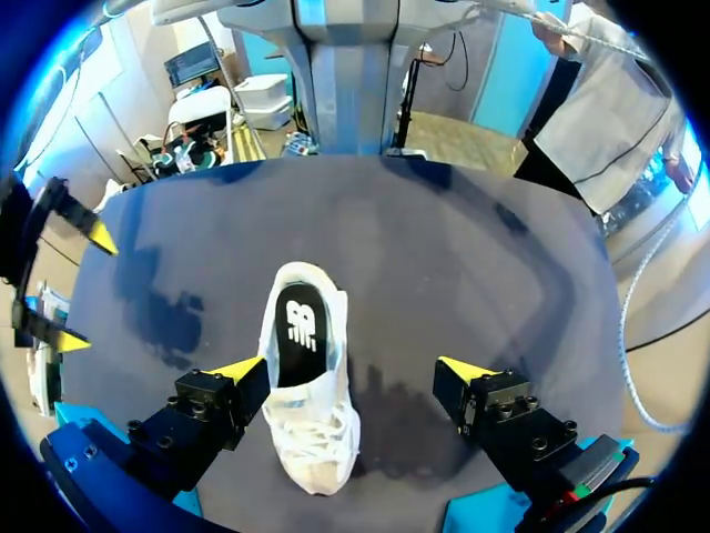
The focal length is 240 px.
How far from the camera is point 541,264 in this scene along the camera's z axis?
0.36m

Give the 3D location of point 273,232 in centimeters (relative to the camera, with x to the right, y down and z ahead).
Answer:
(-13.7, -6.7, 38.2)

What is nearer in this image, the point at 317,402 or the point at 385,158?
the point at 317,402

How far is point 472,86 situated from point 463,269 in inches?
88.55

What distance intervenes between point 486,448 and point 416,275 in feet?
1.02

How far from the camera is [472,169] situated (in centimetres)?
45.5

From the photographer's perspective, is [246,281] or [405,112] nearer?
[246,281]

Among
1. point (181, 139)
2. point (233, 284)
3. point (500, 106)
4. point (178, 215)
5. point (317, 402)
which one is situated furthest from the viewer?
point (500, 106)

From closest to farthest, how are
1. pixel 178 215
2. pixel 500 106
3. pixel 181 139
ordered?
pixel 178 215 → pixel 181 139 → pixel 500 106

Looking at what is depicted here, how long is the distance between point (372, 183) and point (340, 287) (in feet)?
0.70

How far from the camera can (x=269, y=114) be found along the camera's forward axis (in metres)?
1.56

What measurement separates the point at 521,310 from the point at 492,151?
2.00 metres

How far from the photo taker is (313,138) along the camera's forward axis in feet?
2.67

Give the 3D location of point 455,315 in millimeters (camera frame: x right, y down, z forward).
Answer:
(153, 66, 325)

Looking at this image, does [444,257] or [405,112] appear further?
[405,112]

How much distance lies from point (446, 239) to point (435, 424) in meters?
0.29

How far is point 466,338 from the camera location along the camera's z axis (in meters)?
0.31

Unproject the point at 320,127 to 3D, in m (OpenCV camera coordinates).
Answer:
(-0.118, -0.513, 0.715)

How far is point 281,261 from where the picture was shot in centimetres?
36.0

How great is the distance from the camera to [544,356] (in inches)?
11.38

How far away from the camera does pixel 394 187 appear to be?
423 mm

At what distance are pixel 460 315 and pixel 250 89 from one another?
6.824 ft

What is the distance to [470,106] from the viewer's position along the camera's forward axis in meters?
1.66
